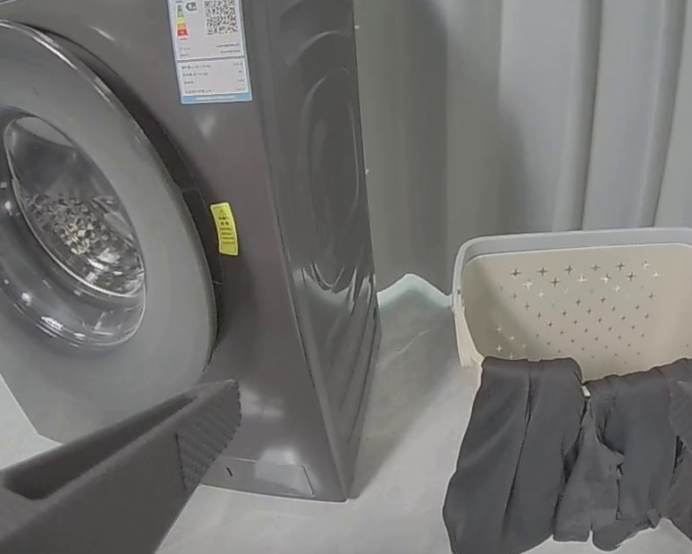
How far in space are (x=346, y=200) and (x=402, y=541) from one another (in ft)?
1.634

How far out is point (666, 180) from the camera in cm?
89.1

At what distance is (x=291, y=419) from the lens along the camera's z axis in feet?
1.959

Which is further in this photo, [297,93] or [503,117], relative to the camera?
[503,117]

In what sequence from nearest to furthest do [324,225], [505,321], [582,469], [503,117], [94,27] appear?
[94,27]
[582,469]
[324,225]
[505,321]
[503,117]

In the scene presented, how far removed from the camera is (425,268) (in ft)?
3.618

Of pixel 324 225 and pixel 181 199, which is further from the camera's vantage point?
pixel 324 225

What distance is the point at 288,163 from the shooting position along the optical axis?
1.432ft

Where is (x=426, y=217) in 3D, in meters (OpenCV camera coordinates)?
(0.177, -0.128, 1.016)

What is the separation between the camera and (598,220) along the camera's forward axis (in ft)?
3.169

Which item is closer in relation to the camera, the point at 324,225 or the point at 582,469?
the point at 582,469

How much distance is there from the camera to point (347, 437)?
0.696m

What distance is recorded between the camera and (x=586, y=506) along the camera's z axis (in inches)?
18.18

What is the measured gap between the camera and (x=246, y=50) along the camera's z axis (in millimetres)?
348

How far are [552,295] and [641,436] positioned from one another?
0.912ft

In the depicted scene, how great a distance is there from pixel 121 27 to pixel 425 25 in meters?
0.609

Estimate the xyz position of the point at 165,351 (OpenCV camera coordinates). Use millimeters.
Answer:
(-197, 85, 518)

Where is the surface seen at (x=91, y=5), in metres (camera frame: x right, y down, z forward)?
(-0.239, -0.222, 0.352)

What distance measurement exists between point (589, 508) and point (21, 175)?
0.814 metres

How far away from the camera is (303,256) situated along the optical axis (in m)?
0.496

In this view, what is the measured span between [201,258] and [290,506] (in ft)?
1.570

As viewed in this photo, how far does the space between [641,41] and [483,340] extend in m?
0.649

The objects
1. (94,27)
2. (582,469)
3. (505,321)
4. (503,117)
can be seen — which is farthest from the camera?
(503,117)
